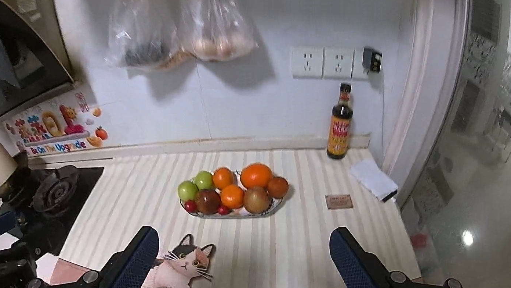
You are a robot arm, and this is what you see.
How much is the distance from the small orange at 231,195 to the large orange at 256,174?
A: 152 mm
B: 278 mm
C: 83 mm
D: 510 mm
C
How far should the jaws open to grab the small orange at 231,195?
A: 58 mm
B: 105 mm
A
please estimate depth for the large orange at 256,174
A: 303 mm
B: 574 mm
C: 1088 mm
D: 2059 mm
B
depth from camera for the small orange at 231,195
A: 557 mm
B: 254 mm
A
